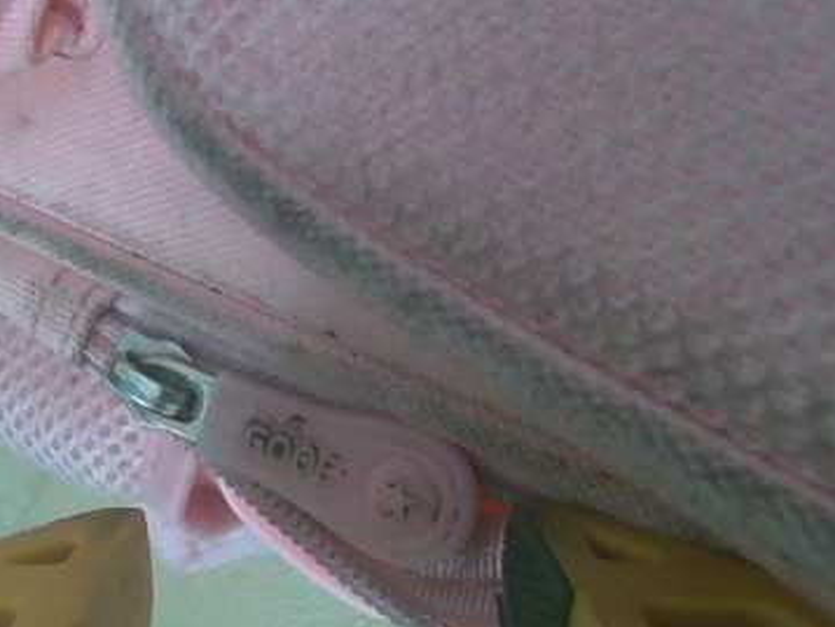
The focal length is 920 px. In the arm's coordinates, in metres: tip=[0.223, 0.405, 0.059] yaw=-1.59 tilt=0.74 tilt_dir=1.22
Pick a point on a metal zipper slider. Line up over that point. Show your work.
Metal zipper slider: pixel (394, 490)
Going straight down, the gripper lands at: (354, 536)
Gap right in the picture ≈ 0.003 m
Gap up in the picture ≈ 0.005 m
Picture right, in the arm's axes = (cos(yaw), sin(yaw)) = (cos(-1.59), sin(-1.59)) = (-0.019, -1.000)
Picture up, in the arm's axes = (-sin(yaw), cos(yaw)) = (1.000, -0.019)
Move = gap right × picture right + gap up × picture up = 0.003 × (-0.019, -1.000) + 0.005 × (1.000, -0.019) = (0.005, -0.003) m
New position = tip + move = (0.223, 0.405) + (0.005, -0.003) = (0.228, 0.402) m
Distance to move = √(0.005² + (-0.003)²) = 0.006 m
Already lined up (within 0.02 m)? 0.006 < 0.02, so yes
